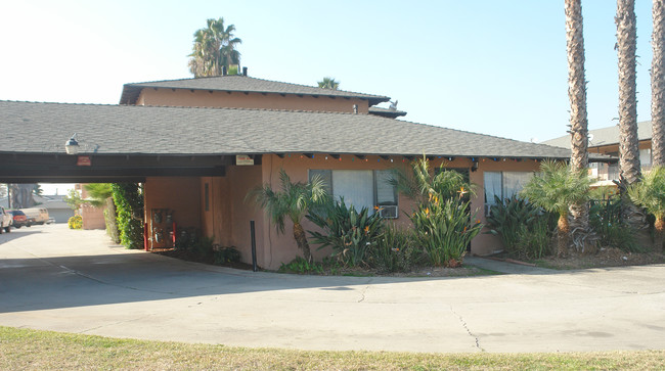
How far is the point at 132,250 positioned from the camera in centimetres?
2041

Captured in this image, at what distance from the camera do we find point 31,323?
25.1ft

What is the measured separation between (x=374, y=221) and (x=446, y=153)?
2.84 m

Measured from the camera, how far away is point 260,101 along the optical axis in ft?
73.5

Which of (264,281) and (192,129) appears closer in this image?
(264,281)

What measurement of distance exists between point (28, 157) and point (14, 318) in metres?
4.17

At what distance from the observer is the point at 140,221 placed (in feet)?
70.3

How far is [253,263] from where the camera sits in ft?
41.7

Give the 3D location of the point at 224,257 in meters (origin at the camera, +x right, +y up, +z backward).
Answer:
(-2.85, -1.89, -14.47)

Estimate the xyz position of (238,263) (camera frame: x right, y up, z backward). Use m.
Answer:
(-2.45, -2.03, -14.34)

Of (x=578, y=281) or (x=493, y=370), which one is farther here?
(x=578, y=281)

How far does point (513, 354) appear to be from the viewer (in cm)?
584

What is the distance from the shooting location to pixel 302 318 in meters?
7.87

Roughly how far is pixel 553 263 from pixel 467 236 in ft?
6.99

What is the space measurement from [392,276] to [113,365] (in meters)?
7.10

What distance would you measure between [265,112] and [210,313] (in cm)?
984

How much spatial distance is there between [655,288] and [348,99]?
50.7 feet

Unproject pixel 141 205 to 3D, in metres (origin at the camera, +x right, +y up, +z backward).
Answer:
(-7.50, -0.80, -21.55)

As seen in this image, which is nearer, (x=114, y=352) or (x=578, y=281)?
(x=114, y=352)

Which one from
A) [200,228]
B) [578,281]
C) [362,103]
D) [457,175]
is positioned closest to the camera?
[578,281]

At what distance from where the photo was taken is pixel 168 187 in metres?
19.5

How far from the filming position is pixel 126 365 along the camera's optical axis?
538 cm

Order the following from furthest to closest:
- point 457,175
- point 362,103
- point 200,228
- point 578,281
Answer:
1. point 362,103
2. point 200,228
3. point 457,175
4. point 578,281
